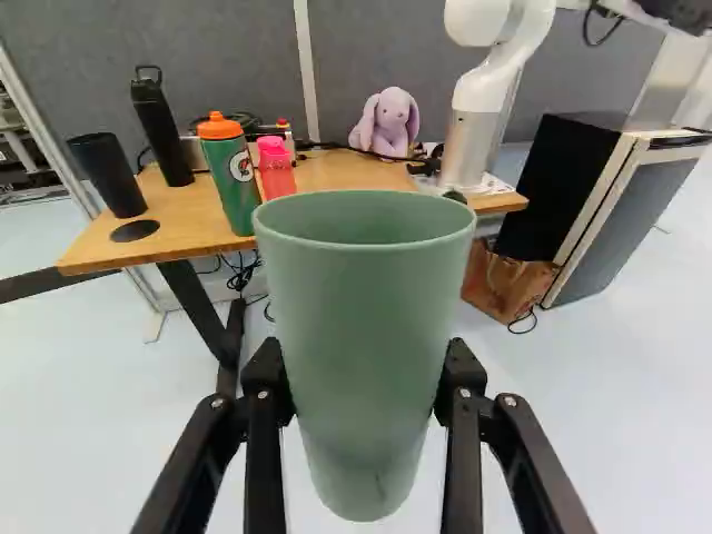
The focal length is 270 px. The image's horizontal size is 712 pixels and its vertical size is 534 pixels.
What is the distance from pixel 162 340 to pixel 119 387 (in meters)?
0.22

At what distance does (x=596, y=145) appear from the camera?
938 millimetres

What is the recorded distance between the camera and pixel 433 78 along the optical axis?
3.337 feet

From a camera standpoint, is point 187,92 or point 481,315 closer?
point 187,92

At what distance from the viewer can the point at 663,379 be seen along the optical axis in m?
1.02

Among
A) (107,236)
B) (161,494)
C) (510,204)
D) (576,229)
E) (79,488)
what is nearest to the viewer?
(161,494)

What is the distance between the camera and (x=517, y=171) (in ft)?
4.56

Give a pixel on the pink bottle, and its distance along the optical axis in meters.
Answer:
(276, 170), 0.511 meters

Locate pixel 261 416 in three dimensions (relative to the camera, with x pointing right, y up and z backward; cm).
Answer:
(-4.3, -5.8, -11.1)

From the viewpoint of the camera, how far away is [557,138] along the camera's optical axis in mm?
1053

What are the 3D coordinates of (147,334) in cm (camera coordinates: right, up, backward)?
(-97.1, -25.1, -117.3)

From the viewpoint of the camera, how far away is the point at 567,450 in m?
0.85

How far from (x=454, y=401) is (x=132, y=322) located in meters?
1.59

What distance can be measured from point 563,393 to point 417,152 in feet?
3.41

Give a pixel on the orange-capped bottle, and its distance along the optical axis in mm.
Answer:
(229,185), 474 mm

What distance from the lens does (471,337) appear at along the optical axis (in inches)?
46.55

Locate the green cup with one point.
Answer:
(361, 356)

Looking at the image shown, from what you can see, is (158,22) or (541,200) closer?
(158,22)

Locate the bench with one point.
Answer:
[183,236]

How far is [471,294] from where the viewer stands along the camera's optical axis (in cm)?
131.6

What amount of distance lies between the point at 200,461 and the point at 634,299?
6.416 feet
